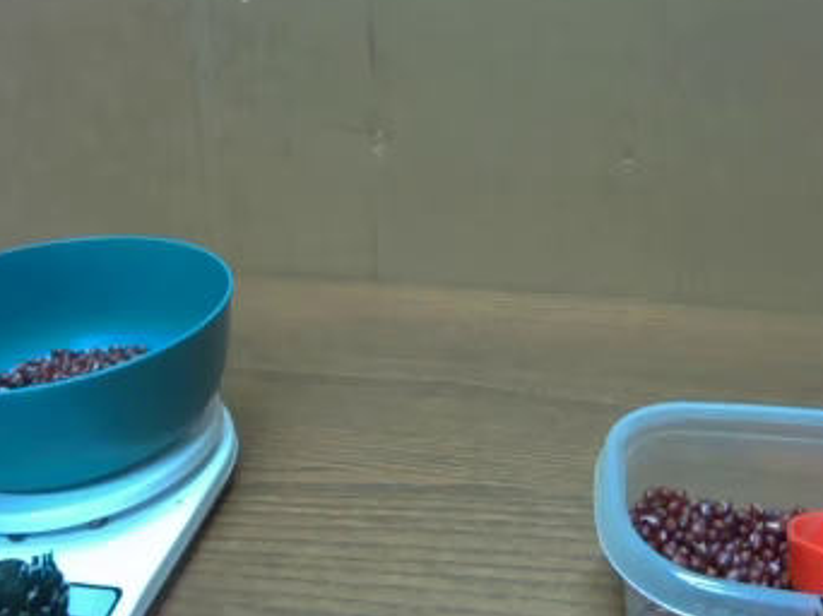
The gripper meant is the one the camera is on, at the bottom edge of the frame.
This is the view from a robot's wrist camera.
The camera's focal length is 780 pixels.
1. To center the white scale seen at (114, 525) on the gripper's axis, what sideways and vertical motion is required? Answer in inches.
left by 5.8, down by 6.1
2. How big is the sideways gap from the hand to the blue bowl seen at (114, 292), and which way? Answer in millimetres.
left by 193
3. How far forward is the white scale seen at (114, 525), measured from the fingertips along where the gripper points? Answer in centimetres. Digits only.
20.1
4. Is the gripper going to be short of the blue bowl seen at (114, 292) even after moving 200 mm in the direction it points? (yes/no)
yes
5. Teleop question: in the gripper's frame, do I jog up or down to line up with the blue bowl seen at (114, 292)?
down
